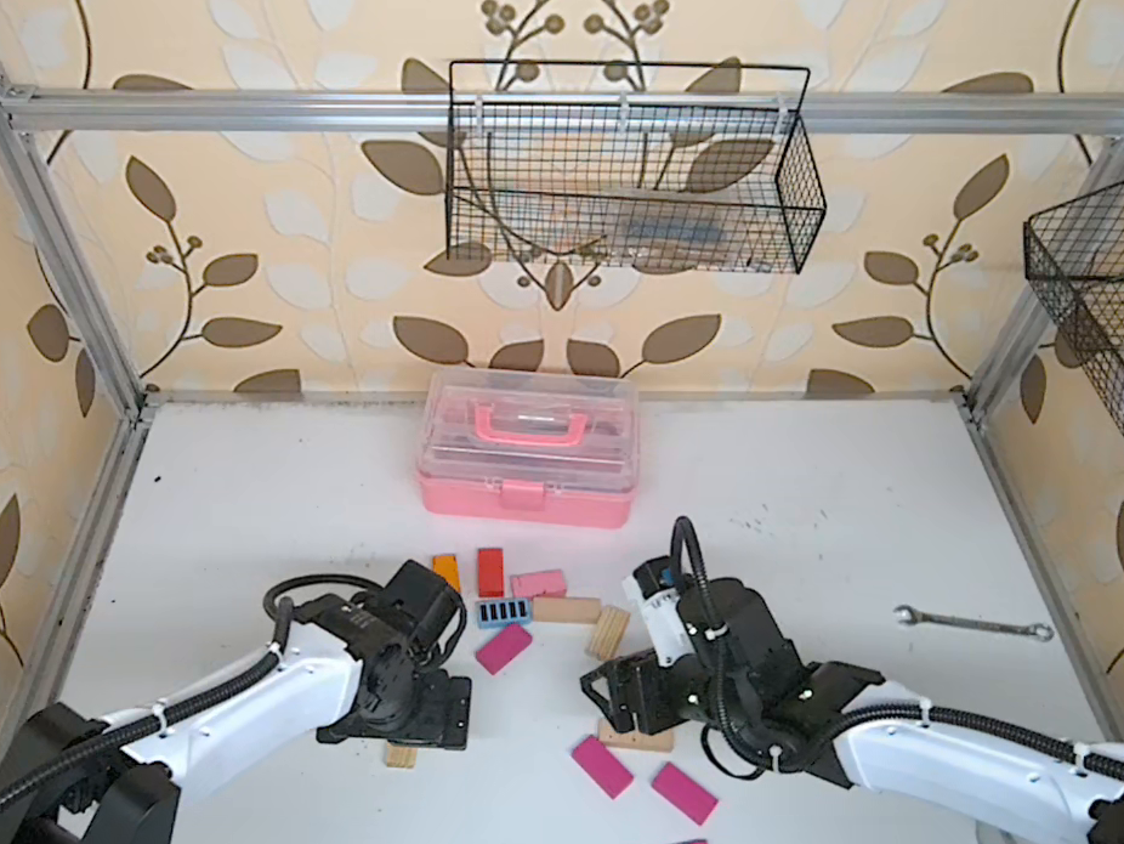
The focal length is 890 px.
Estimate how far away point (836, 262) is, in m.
1.089
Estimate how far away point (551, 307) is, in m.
1.152
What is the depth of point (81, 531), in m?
1.153
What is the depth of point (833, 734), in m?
0.600
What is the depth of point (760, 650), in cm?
67.4
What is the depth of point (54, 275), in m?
1.083
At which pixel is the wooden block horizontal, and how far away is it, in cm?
(560, 607), 101.6 cm
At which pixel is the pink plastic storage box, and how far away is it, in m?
(538, 447), 1.016 m
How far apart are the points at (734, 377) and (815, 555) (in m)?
0.293
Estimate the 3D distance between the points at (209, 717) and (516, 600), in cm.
53.8
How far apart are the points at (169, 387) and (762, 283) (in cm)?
81.9
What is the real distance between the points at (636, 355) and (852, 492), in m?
0.332
